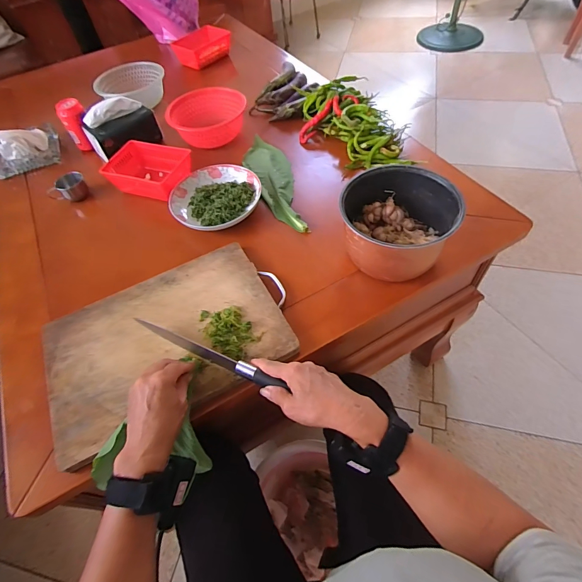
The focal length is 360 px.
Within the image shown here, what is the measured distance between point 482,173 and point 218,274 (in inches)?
54.79

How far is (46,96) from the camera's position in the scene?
1053 millimetres

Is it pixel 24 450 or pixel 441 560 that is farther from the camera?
pixel 24 450

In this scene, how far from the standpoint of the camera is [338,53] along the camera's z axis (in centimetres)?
225.5

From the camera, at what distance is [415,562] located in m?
0.262

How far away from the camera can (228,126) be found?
810 millimetres

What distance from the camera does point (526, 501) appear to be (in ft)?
2.771

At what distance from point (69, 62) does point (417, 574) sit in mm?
1587

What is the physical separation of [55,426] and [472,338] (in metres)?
1.029

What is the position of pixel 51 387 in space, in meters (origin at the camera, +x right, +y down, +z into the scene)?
(-0.318, 0.128, 0.473)

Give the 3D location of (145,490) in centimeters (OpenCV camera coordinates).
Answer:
(-13.5, 18.5, 33.1)

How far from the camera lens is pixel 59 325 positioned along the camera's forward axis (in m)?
0.521

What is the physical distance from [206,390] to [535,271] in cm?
119.3

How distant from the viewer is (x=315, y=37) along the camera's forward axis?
91.52 inches

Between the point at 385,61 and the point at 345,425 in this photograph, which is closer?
the point at 345,425

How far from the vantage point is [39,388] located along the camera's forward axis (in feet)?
1.586

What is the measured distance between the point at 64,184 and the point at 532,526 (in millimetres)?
883

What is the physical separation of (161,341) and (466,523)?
413 millimetres

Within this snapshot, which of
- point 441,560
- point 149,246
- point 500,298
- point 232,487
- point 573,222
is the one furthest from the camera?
point 573,222

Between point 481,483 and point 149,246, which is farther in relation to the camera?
point 149,246

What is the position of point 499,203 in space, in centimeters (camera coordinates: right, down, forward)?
(36.7, -15.5, 62.8)

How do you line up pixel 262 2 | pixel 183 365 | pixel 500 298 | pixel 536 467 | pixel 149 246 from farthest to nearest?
pixel 262 2, pixel 500 298, pixel 536 467, pixel 149 246, pixel 183 365

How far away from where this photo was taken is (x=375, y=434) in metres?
0.348
